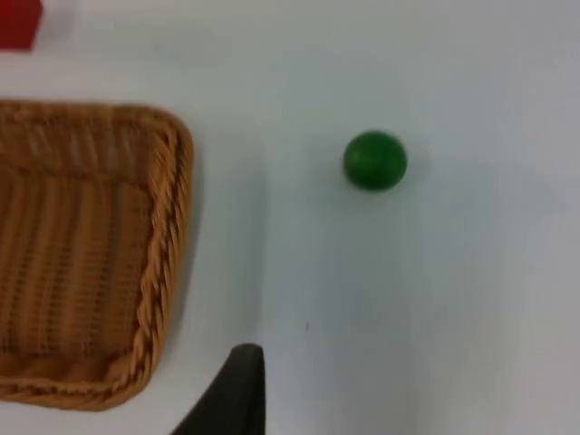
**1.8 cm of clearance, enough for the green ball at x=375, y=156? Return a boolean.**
False

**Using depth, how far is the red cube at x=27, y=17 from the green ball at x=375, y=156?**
Just about 30.1 cm.

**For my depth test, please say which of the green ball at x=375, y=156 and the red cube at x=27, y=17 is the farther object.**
The red cube.

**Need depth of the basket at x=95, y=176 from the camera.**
The depth is 39.5 cm.

